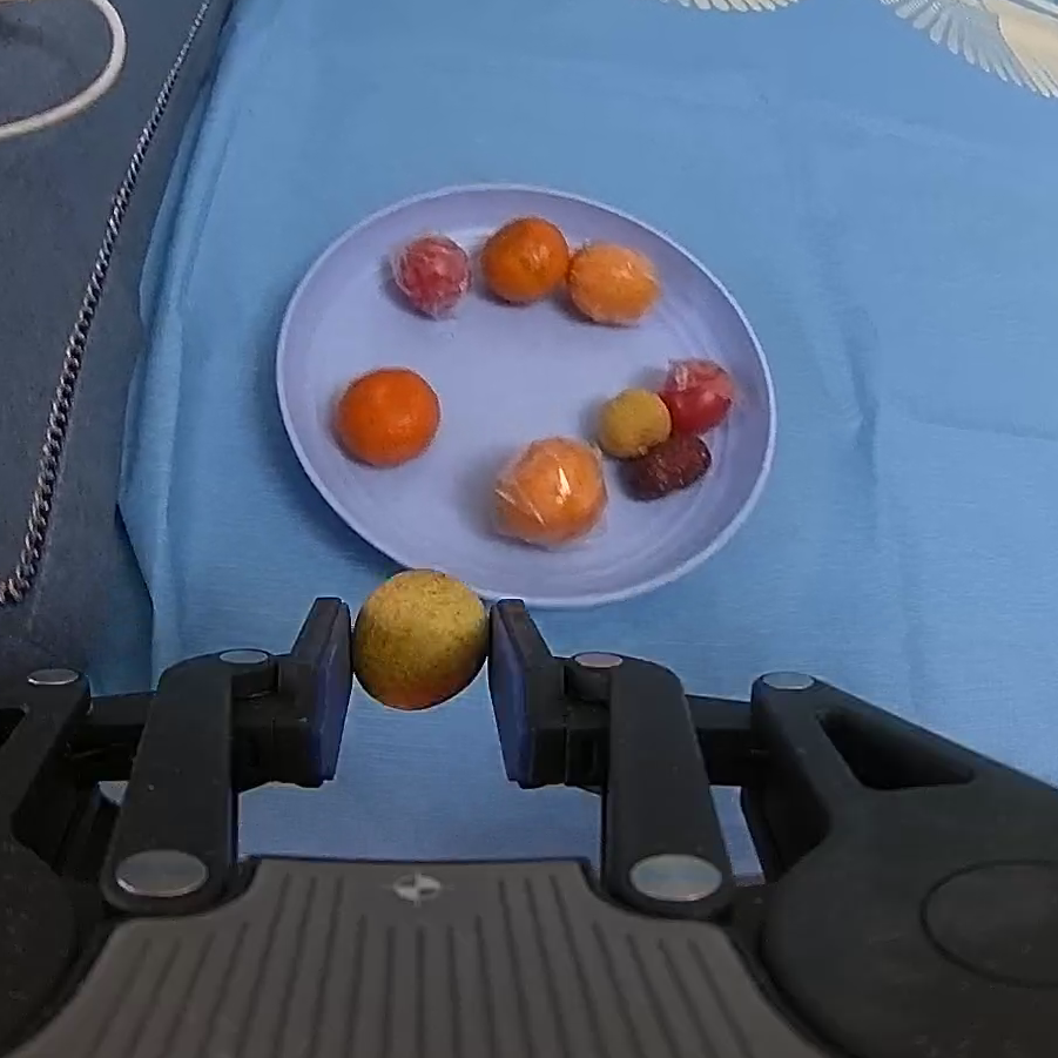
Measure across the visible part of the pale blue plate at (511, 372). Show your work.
True size ≈ 19.8 cm
Opposite edges: (288, 307), (764, 481)
Size in pixels = sqrt((764 - 288)^2 + (481 - 307)^2) = 507 px
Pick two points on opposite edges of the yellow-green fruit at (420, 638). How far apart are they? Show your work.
True size ≈ 2.3 cm
Opposite edges: (420, 571), (420, 708)
Size in pixels = 708 - 571 = 137 px
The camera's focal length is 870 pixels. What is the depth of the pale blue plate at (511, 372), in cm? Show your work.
Depth = focal length * true size / size in pixels = 870 * 19.8 / 507 = 34.0 cm
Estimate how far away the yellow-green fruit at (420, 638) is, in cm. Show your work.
Depth = focal length * true size / size in pixels = 870 * 2.3 / 137 = 14.6 cm
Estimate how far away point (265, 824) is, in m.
0.264
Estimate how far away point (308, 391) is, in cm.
33.5
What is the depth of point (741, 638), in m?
0.305
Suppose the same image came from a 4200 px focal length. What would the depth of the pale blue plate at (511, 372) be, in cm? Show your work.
Depth = focal length * true size / size in pixels = 4200 * 19.8 / 507 = 164.0 cm
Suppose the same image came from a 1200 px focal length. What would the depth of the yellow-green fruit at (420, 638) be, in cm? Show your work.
Depth = focal length * true size / size in pixels = 1200 * 2.3 / 137 = 20.1 cm
